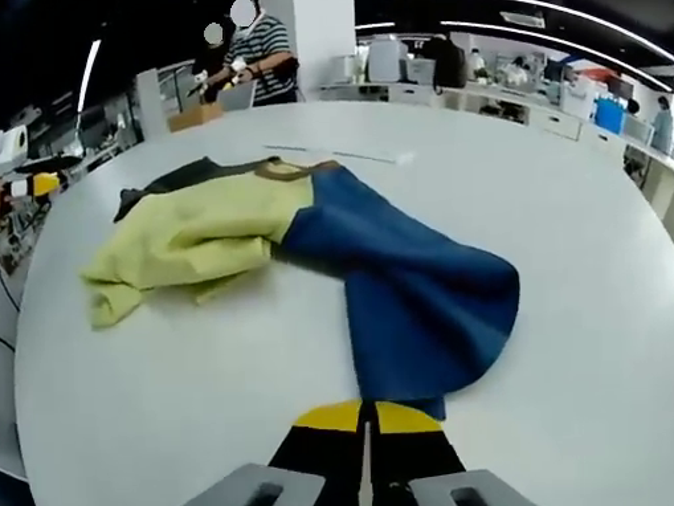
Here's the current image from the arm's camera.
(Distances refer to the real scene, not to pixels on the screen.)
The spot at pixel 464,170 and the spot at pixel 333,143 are 24.1 cm apart.
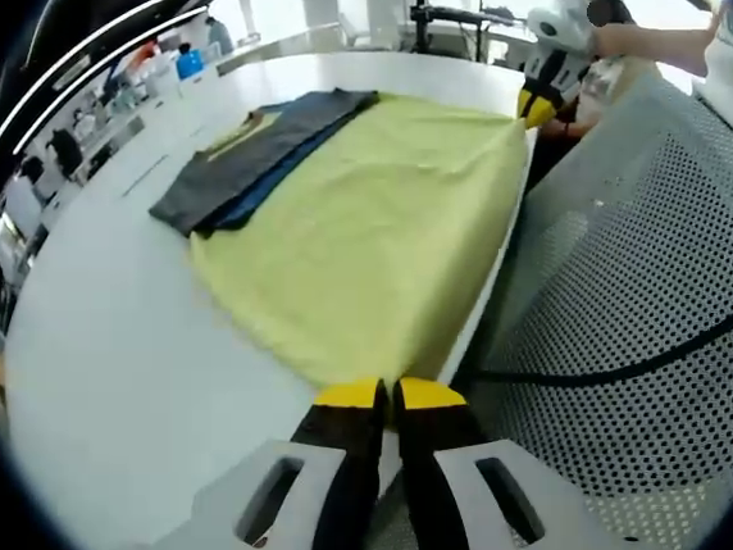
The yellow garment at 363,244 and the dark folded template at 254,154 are 20.4 cm apart.
